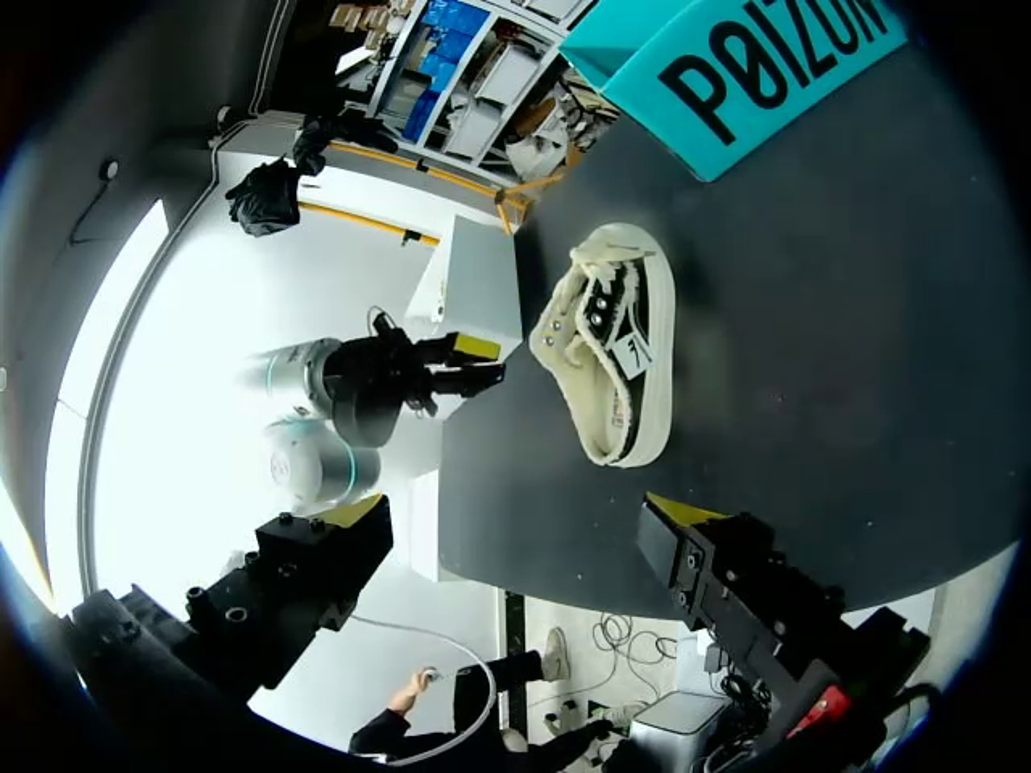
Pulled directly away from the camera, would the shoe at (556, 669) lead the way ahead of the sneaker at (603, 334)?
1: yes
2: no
1
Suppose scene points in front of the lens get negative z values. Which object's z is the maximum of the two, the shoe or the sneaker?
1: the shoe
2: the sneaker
2
